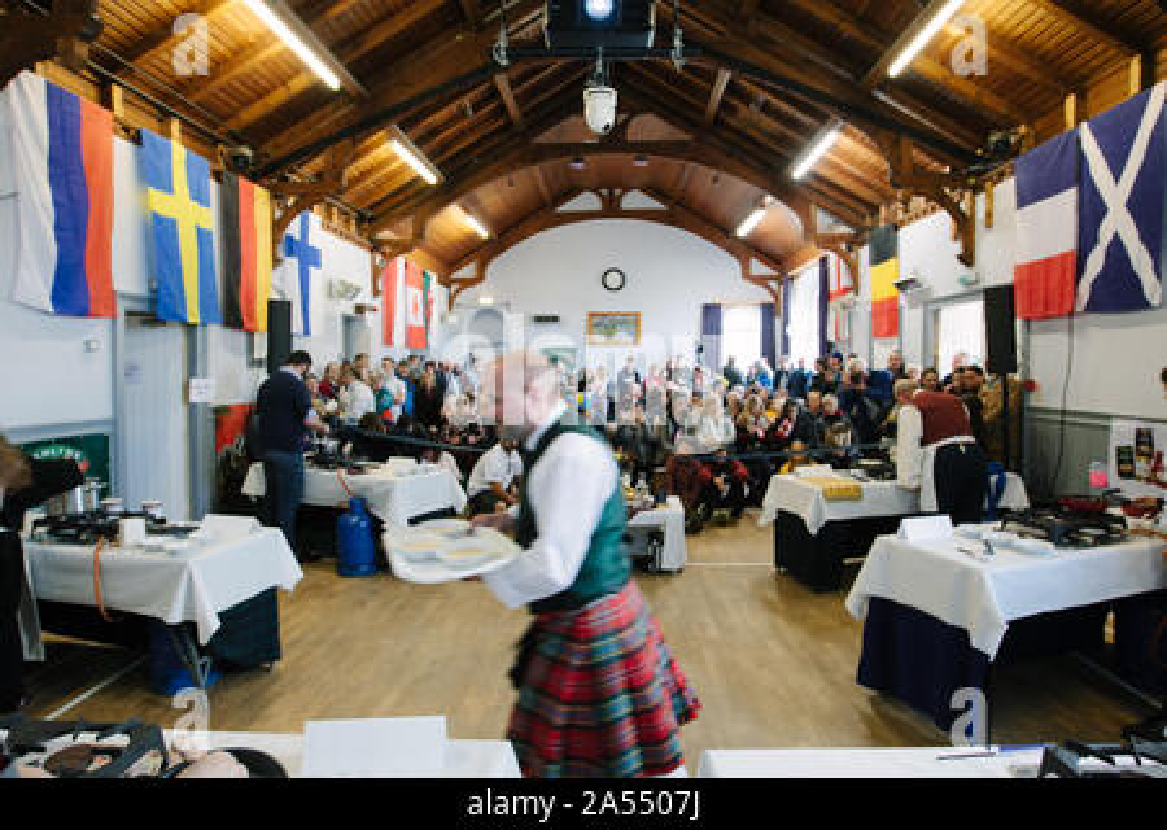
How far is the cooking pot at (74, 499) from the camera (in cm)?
352.1
